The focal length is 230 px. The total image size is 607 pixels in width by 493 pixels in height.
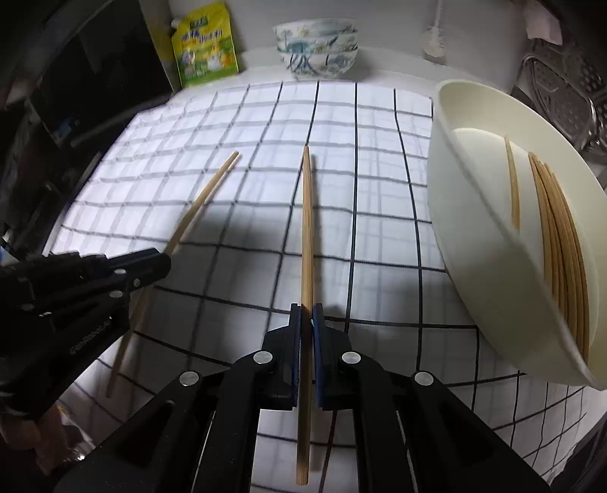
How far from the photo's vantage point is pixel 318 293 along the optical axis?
0.471 feet

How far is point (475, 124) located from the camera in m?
0.174

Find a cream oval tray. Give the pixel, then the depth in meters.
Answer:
(474, 242), 0.091 meters

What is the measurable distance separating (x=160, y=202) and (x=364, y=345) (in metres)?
0.212

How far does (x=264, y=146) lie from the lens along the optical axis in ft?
0.677

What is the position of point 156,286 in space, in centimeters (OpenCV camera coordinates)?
(-11.3, 2.1, 15.2)

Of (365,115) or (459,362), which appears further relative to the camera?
(365,115)

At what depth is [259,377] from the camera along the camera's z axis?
0.227ft

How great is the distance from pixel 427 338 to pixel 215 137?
0.275 m

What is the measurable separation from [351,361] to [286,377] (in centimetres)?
2.3

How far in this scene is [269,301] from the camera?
0.143 m

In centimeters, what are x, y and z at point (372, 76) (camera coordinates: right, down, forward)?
(11.3, -30.2, 28.7)

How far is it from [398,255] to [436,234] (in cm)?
3.2

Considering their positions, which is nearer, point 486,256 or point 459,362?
point 486,256

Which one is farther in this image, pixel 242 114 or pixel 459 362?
pixel 242 114

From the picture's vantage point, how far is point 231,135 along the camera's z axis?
0.222 metres

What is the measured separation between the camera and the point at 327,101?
230mm

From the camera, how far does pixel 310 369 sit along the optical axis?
4.51 inches
